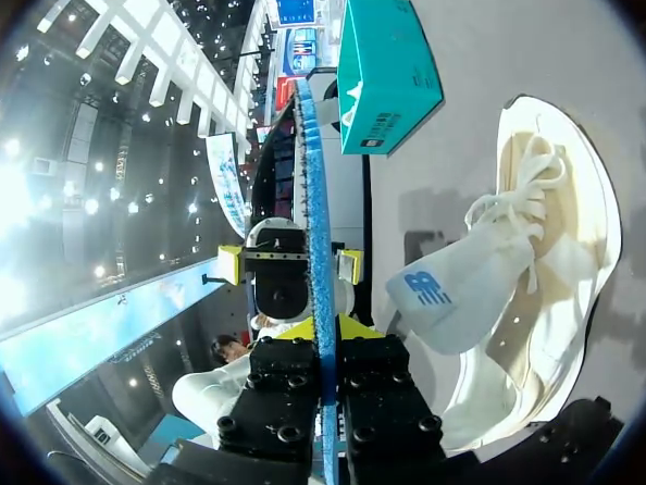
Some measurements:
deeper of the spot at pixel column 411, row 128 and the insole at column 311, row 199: the spot at pixel column 411, row 128
